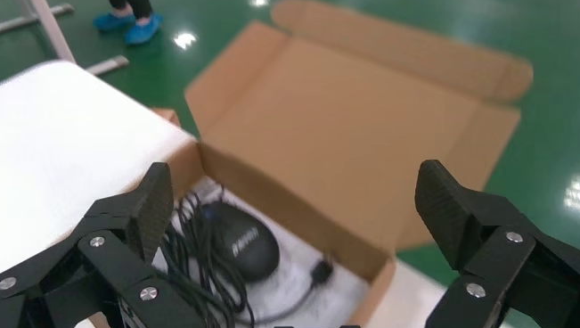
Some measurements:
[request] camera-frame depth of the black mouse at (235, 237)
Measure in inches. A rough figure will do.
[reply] Roughly 13 inches.
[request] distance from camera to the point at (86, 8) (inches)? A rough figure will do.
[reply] Roughly 87 inches.
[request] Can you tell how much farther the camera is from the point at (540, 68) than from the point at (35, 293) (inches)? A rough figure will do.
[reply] Roughly 60 inches.
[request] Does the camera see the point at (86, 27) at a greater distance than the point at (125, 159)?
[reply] Yes.
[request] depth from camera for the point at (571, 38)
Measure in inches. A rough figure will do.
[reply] Roughly 67 inches.
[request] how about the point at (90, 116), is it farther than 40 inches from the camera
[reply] No.
